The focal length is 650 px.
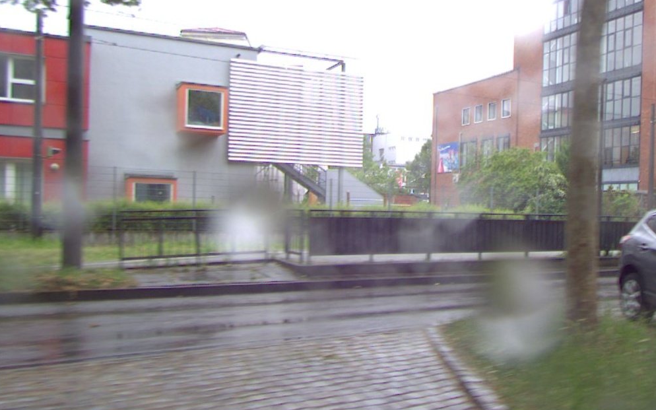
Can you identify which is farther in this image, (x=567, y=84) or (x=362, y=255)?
(x=362, y=255)

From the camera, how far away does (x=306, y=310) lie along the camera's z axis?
491 inches

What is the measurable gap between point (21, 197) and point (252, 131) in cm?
995

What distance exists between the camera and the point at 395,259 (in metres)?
13.3

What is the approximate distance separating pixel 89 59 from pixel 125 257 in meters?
15.7

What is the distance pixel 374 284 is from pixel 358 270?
2.62ft

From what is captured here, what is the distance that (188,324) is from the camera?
41.1 feet

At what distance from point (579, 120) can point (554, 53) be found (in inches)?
25.9

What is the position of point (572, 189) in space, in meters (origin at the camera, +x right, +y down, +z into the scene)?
(2.34, -0.14, 6.06)

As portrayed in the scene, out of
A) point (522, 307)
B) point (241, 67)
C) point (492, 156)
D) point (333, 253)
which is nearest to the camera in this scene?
point (522, 307)

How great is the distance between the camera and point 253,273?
1135cm

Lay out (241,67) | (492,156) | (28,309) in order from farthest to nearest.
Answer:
(492,156) > (241,67) > (28,309)

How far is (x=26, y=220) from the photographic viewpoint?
1907cm

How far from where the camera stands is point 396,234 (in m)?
13.6

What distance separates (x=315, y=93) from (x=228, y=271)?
59.1 feet

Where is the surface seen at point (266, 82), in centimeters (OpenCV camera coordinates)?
(-252, -494, 2748)

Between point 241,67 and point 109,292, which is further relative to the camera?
point 241,67

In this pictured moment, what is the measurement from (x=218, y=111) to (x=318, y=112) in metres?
4.67

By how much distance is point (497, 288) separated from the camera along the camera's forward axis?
24.6 feet

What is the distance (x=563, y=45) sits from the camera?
6121 mm

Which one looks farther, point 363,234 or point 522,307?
point 363,234

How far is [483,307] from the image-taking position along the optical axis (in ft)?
23.8

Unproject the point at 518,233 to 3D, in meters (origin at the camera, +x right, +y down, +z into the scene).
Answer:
(4.51, 0.65, 15.10)
